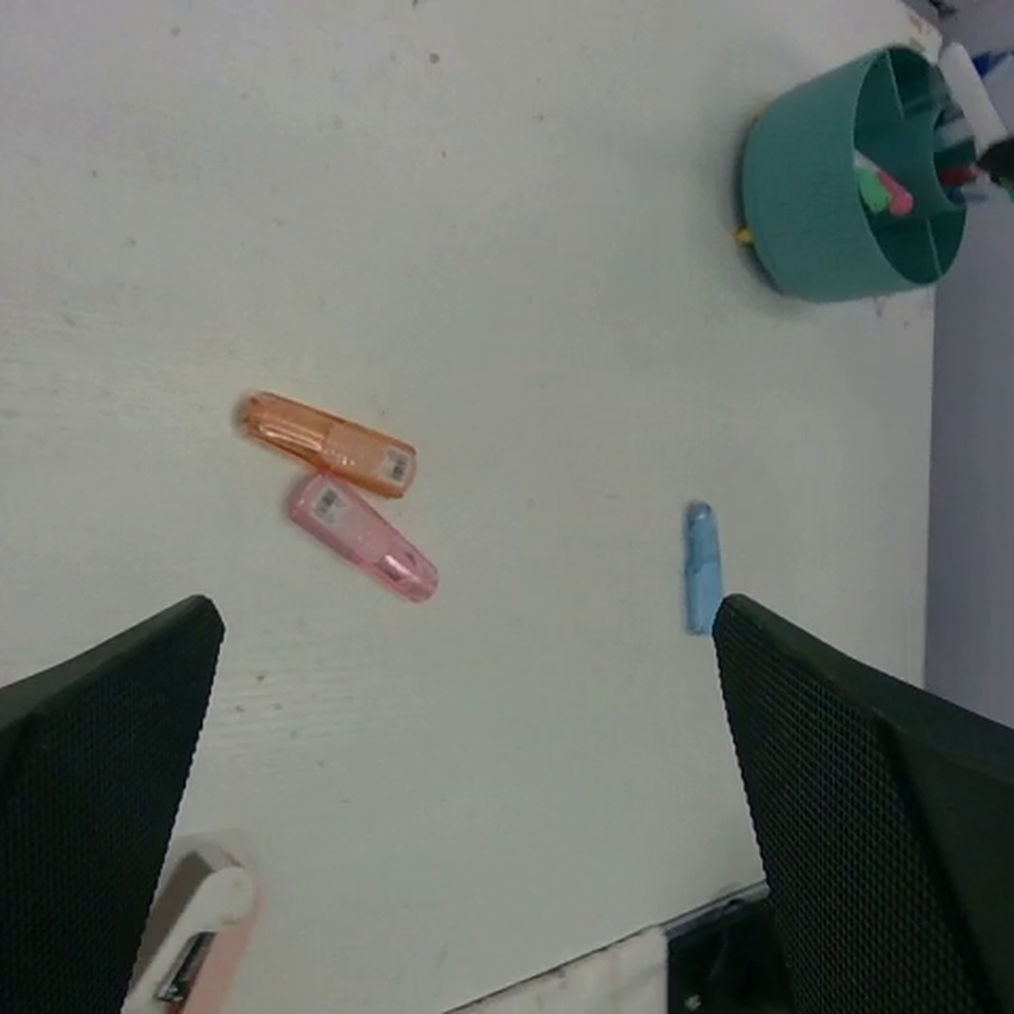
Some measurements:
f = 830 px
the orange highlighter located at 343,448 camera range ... 37 cm.
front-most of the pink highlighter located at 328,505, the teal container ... The pink highlighter.
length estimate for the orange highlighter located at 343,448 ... 8 cm.
